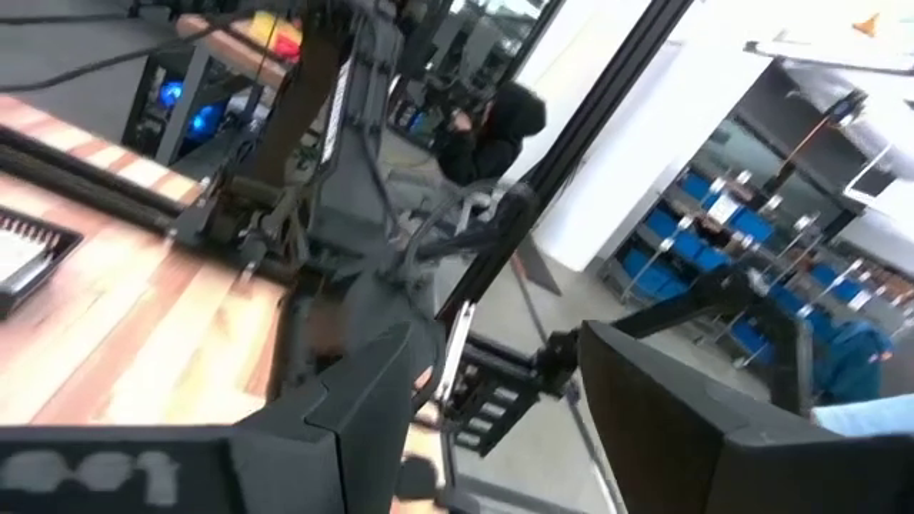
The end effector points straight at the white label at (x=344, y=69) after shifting 10.6 cm left and 7.5 cm up.
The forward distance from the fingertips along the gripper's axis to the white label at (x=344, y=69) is 31.1 cm.
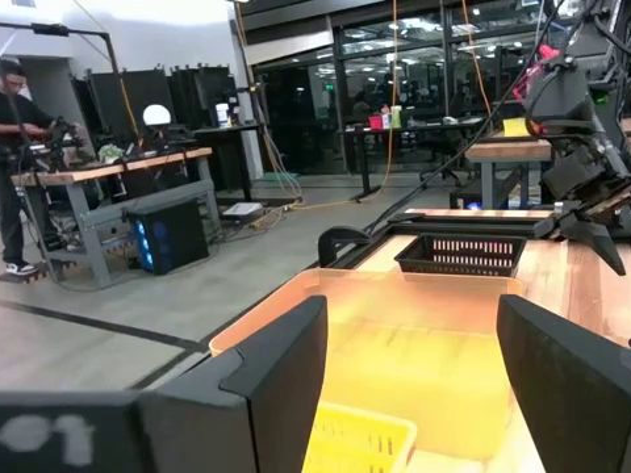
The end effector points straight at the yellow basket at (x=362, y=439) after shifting 2.1 cm left and 16.5 cm down.
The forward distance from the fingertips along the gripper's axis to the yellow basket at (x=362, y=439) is 12.3 cm.
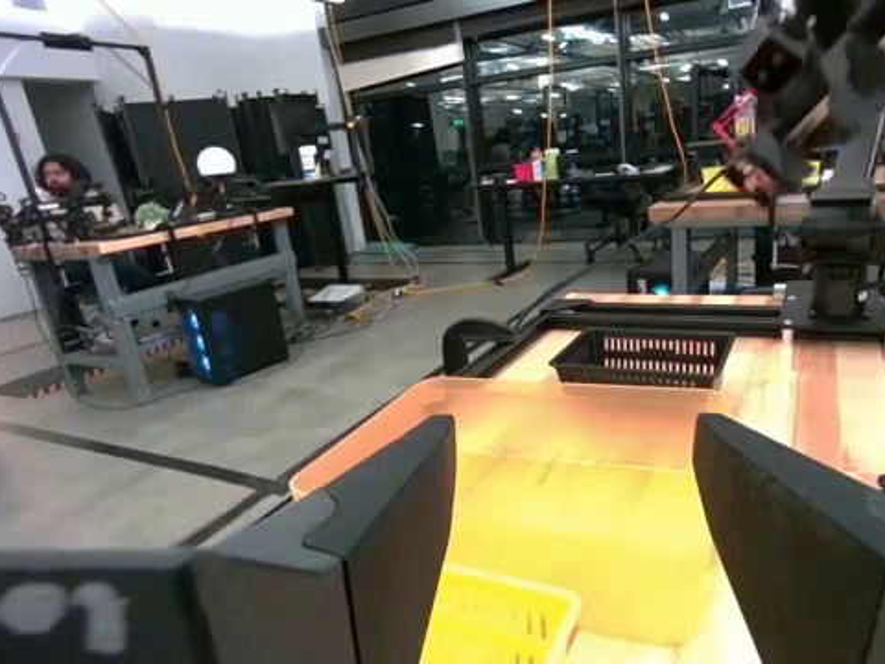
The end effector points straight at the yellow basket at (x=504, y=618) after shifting 2.1 cm left and 16.6 cm down.
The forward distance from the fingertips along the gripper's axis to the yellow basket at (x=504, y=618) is 12.3 cm.
